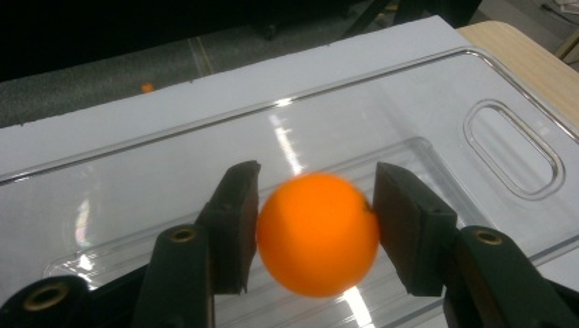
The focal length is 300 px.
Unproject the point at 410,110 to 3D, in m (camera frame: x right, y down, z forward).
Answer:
(0.092, -0.041, 0.224)

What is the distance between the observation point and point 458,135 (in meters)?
0.21

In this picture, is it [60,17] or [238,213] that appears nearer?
[238,213]

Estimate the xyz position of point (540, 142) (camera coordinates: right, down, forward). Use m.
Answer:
(0.122, -0.010, 0.142)

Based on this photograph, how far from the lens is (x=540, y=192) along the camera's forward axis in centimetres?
18.8

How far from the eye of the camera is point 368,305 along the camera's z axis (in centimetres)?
15.5

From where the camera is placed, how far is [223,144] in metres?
0.21

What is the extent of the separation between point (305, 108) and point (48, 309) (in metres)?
0.19

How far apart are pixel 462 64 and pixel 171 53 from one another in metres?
1.21

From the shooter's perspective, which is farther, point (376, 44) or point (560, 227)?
point (376, 44)

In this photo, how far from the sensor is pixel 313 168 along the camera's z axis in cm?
19.8

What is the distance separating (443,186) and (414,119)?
5.5cm

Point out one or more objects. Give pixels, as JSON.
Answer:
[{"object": "orange ball", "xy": [317, 233]}, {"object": "clear tray", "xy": [424, 103]}]

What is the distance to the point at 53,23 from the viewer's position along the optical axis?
34.25 inches

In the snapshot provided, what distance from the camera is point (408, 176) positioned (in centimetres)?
8.5

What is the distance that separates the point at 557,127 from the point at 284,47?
3.898 feet

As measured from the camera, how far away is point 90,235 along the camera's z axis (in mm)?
171

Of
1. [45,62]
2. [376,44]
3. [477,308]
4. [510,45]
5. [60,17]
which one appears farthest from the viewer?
[45,62]
